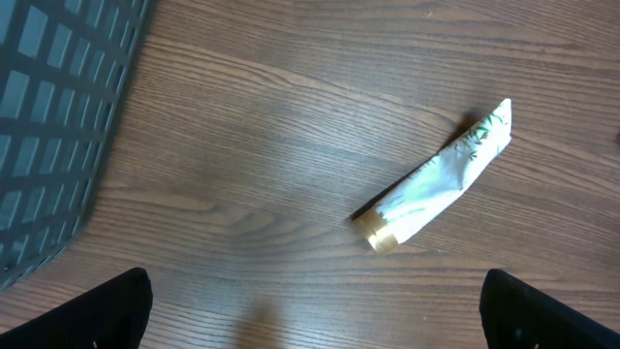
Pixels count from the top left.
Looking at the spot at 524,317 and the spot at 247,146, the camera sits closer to the spot at 524,317.
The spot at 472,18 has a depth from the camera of 0.362 metres.
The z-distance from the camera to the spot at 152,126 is 0.335 metres.
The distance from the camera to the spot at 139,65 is 0.331 metres.
